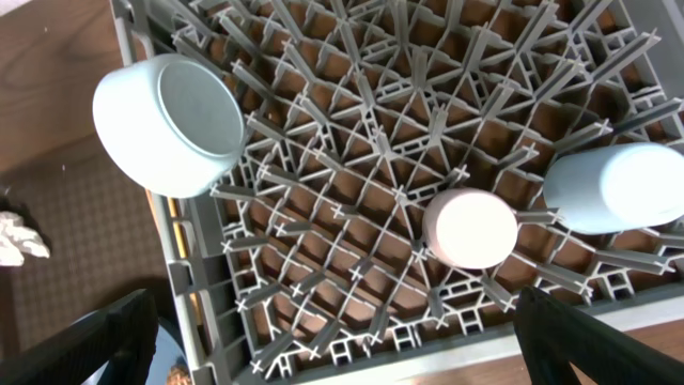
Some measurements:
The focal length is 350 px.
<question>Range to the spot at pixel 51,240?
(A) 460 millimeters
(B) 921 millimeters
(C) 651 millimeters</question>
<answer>A</answer>
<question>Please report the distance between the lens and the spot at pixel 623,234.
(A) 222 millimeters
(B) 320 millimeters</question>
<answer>B</answer>
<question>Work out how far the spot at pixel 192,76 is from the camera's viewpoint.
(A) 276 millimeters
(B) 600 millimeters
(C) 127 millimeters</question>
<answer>A</answer>
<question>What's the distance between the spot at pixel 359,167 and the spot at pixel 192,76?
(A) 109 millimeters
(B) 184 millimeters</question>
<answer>B</answer>
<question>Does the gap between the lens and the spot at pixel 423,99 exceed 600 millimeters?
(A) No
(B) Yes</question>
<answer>A</answer>
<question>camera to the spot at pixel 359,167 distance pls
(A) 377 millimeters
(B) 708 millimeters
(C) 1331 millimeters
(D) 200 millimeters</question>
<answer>A</answer>
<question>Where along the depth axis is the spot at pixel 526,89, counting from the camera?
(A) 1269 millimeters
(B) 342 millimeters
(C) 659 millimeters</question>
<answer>B</answer>
